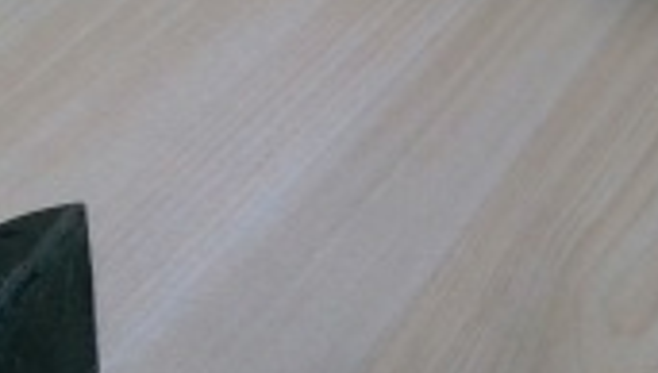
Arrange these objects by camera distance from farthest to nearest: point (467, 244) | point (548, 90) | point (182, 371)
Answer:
point (548, 90)
point (467, 244)
point (182, 371)

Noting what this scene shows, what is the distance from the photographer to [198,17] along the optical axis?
0.643 feet

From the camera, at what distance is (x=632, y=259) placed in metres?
0.168

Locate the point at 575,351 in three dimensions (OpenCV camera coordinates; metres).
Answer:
(0.045, 0.031, 0.154)

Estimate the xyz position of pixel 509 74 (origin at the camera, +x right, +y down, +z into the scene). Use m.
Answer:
(0.042, -0.026, 0.194)

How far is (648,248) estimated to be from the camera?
0.556 ft

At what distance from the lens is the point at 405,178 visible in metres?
0.174

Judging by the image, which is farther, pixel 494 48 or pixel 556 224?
pixel 494 48

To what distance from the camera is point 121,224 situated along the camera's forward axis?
0.529 ft

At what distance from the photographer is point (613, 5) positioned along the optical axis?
211 millimetres

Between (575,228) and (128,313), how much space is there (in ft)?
0.294

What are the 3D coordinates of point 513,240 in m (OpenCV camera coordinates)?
(0.037, 0.011, 0.167)

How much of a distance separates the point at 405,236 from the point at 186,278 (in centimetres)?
4.4

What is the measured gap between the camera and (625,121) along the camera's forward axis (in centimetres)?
18.9

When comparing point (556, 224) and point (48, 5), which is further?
point (48, 5)

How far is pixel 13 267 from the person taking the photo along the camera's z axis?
79 millimetres

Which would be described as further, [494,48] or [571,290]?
[494,48]

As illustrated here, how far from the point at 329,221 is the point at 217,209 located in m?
0.022

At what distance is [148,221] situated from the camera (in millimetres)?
162

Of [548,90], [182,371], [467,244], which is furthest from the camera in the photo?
[548,90]

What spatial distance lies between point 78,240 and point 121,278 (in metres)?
0.065
